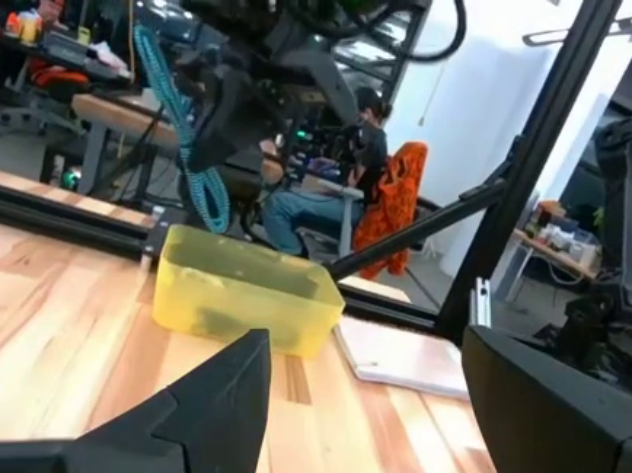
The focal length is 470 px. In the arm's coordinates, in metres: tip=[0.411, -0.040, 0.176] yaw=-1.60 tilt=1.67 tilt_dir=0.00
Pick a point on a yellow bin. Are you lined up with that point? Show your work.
Yellow bin: at (236, 288)
Where the gripper would land if it went straight down: below the image
Gap right in the image ≈ -0.057 m
Gap up in the image ≈ 0.315 m
Image right, in the arm's axes = (cos(yaw), sin(yaw)) = (cos(-1.60), sin(-1.60)) = (-0.029, -1.000)
Image up, in the arm's axes = (-sin(yaw), cos(yaw)) = (1.000, -0.029)
Move = gap right · image right + gap up · image up = -0.057 · (-0.029, -1.000) + 0.315 · (1.000, -0.029) = (0.317, 0.048) m
Target = tip + move = (0.411, -0.040) + (0.317, 0.048) = (0.728, 0.008) m
Distance to move = √(0.317² + 0.048²) = 0.321 m
Lined up (within 0.02 m)? 0.321 ≥ 0.02, so no
